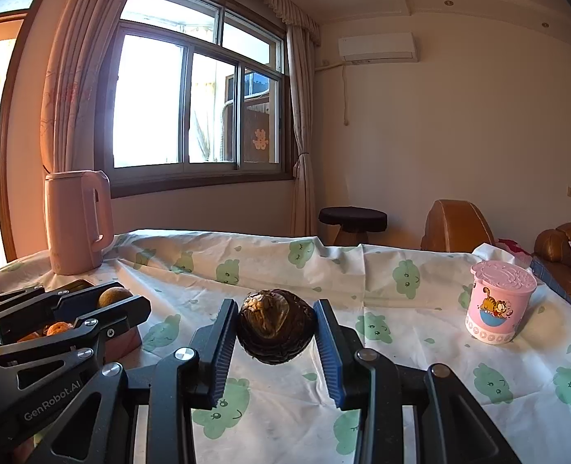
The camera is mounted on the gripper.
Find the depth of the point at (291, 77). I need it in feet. Its depth is about 6.8 feet.
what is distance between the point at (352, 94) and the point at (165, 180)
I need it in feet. About 6.5 feet.
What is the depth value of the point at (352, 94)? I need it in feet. The depth is 7.4 feet.
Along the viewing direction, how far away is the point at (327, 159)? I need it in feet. Close to 8.4 feet.
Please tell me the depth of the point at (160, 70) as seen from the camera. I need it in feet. It's 4.0 feet away.
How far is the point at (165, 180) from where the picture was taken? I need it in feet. Roughly 4.3 feet from the viewpoint.
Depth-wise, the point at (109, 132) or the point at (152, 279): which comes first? The point at (152, 279) sits closer.
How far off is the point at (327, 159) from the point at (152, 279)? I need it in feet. approx 7.9 feet
